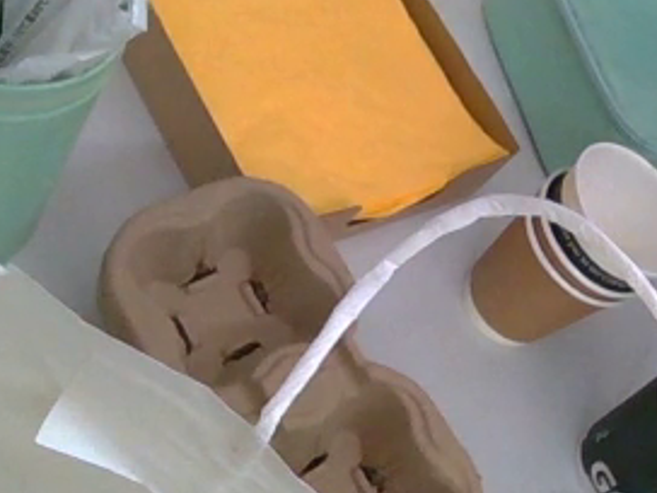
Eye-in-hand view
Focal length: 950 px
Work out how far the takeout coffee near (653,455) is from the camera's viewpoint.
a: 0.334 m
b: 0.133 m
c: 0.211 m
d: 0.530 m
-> d
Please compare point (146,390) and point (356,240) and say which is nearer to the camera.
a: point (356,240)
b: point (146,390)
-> b
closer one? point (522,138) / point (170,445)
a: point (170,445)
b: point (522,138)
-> a
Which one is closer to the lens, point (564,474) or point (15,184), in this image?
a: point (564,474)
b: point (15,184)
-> b
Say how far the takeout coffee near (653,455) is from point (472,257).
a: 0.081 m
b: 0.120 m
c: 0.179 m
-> c
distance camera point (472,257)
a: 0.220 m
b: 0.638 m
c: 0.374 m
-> b
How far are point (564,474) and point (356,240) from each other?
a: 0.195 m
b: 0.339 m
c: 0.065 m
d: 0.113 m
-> a
